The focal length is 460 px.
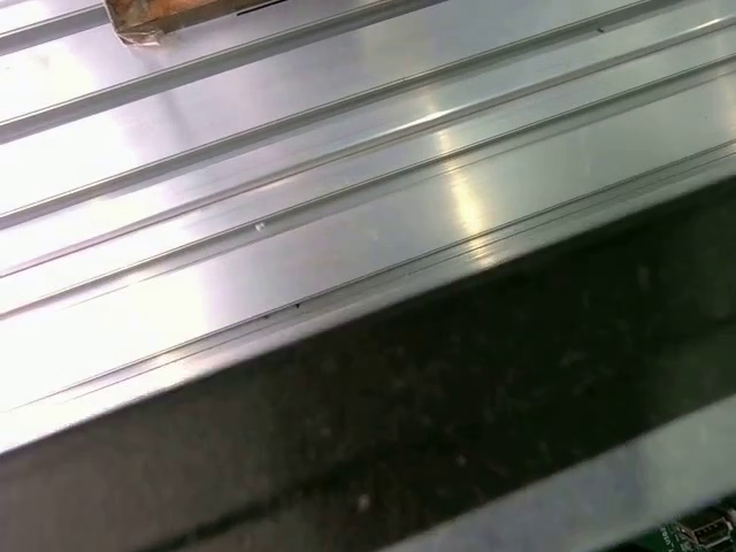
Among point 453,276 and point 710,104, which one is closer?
point 453,276

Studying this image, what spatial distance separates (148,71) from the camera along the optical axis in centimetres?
20.2

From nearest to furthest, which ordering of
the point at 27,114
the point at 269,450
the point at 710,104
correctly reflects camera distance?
the point at 269,450, the point at 27,114, the point at 710,104

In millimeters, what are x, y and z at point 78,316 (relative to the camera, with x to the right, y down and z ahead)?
(-128, 15, 200)

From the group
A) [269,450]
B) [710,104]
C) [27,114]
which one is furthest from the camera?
[710,104]

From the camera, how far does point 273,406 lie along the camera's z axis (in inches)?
6.63

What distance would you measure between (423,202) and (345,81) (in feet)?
0.215

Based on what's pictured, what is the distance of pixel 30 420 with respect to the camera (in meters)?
0.194

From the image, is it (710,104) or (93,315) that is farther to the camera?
(710,104)

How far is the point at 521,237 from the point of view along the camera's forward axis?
20.9 cm

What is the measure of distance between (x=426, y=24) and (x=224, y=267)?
145 mm

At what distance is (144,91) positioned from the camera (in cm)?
20.2

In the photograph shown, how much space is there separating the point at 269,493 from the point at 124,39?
201 mm

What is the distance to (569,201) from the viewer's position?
0.219m

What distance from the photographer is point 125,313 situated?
20.1 centimetres

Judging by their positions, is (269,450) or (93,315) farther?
(93,315)

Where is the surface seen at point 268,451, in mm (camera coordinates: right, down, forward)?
(-36, 62, 166)

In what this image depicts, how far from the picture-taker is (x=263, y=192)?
7.96 inches

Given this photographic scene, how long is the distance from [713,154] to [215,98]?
0.244 metres

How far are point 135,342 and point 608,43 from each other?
0.853 feet

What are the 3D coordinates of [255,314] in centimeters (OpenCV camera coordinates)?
(-5.0, 1.4, 20.5)

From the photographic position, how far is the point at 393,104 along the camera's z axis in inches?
8.13

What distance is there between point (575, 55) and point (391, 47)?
87mm
